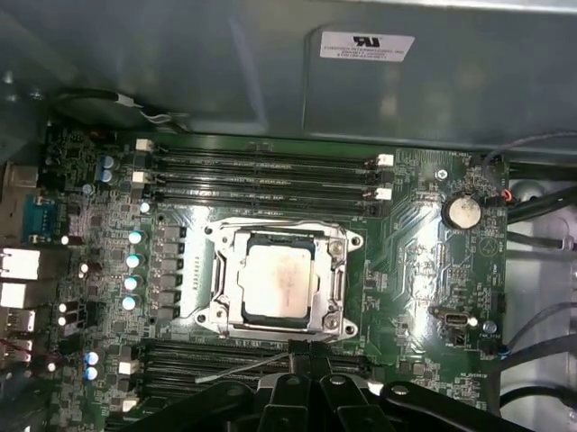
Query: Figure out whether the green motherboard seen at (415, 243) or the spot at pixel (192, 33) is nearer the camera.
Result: The spot at pixel (192, 33)
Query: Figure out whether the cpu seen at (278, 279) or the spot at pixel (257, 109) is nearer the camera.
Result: The spot at pixel (257, 109)
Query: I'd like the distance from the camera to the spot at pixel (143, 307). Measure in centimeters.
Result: About 23.2 centimeters
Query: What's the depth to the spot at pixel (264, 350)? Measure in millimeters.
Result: About 226 millimeters
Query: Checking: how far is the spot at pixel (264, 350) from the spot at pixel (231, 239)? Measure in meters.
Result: About 0.074 meters
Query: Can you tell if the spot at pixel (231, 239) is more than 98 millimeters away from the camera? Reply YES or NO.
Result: YES
